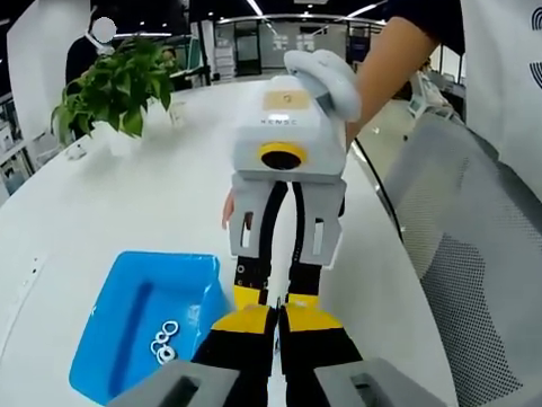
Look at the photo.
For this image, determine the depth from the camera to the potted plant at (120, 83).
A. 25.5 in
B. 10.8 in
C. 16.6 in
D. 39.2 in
C.

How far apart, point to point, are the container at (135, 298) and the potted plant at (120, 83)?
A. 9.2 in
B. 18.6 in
B.

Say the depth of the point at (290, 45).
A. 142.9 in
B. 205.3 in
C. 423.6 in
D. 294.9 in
B.

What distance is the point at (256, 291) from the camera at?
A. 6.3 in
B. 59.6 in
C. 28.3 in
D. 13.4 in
A.

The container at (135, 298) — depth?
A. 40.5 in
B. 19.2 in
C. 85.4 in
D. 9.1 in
D.

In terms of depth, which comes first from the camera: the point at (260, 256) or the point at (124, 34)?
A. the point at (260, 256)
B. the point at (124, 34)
A.

